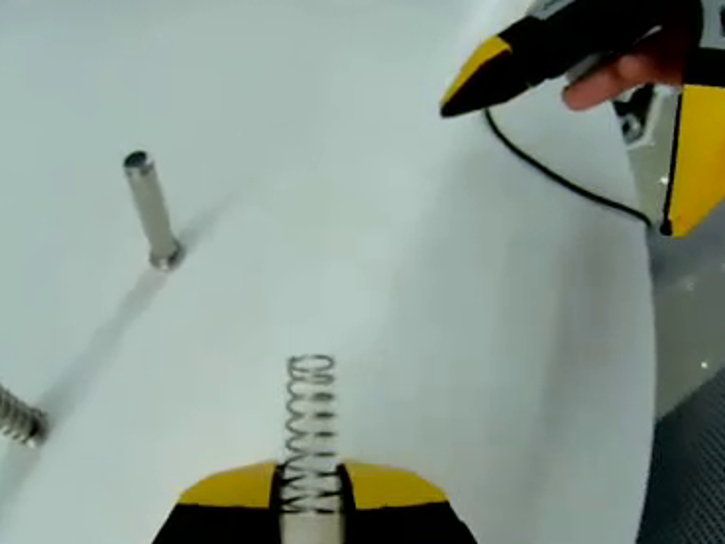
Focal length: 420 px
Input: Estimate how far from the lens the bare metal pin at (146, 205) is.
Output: 142 mm
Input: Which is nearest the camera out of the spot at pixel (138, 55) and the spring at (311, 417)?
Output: The spring at (311, 417)
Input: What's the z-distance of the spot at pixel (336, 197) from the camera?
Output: 213 mm
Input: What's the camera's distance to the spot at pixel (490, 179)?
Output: 243 mm
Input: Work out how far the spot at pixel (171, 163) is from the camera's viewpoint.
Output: 211 mm
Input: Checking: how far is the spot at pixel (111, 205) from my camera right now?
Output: 187 mm
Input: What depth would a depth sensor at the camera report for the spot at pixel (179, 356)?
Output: 148 mm
